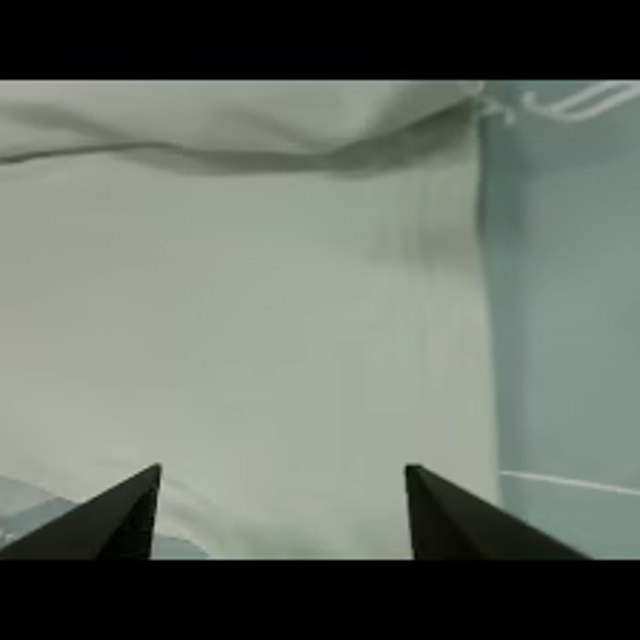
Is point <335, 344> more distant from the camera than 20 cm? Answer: Yes.
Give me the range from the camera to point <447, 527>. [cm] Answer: 16.2 cm.
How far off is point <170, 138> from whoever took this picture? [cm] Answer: 24.9 cm.
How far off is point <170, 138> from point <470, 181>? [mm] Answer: 116 mm.
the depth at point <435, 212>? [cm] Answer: 20.5 cm.
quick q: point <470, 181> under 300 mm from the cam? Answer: Yes.
